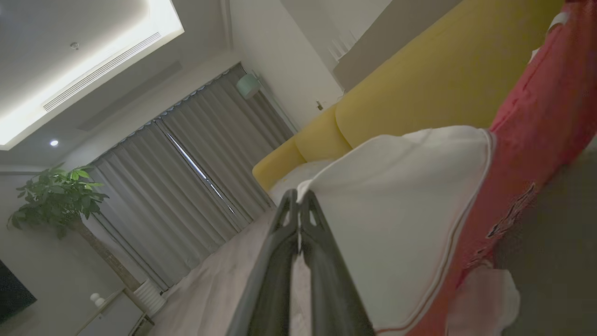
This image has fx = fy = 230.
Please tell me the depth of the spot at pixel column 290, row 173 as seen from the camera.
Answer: Approximately 94.1 inches.
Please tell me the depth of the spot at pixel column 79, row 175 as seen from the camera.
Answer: Approximately 96.0 inches.
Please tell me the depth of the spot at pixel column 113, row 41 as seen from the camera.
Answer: Approximately 86.9 inches.
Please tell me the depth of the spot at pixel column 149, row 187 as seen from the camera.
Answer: Approximately 124.6 inches.
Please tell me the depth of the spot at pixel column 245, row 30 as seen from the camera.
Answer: Approximately 98.3 inches.
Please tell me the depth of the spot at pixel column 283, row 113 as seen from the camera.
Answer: Approximately 131.3 inches.
